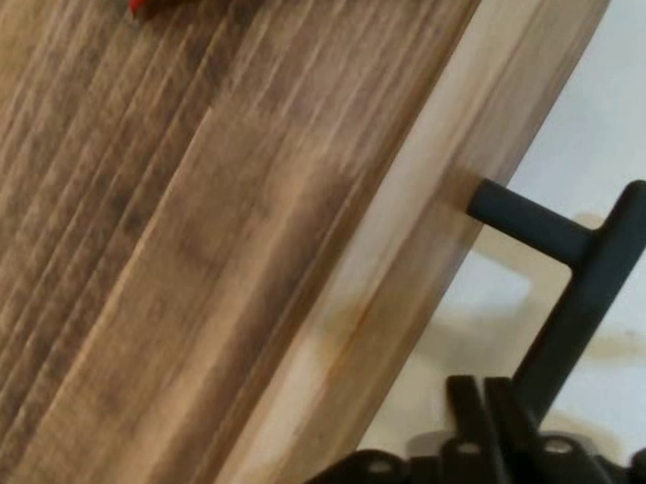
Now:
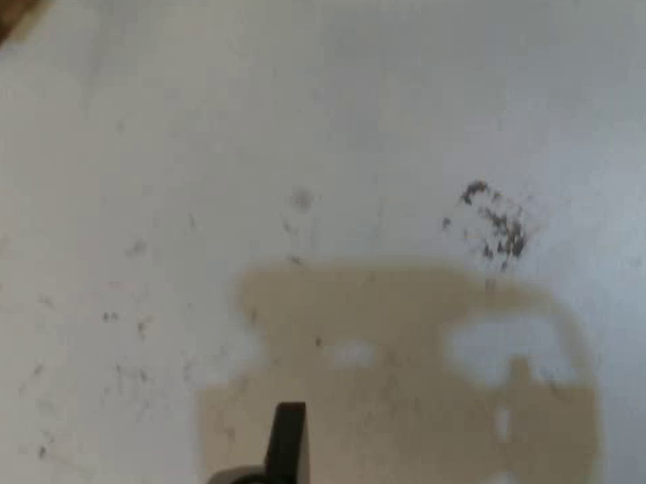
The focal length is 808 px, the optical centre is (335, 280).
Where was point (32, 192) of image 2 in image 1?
out of view
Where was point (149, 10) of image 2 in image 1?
out of view
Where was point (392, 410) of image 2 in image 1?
out of view
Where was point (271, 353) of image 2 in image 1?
out of view
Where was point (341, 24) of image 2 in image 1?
out of view
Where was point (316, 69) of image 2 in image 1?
out of view
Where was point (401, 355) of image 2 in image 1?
out of view
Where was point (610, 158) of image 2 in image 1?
out of view
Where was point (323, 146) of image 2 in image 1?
out of view
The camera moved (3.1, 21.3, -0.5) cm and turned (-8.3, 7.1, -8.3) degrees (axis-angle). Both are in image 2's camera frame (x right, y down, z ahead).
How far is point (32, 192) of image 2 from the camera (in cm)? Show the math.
Same point in image 1: out of view, so can't triangulate
Depth ≈ 36.6 cm
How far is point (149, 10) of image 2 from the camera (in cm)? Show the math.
Same point in image 1: out of view, so can't triangulate
Depth ≈ 35.6 cm
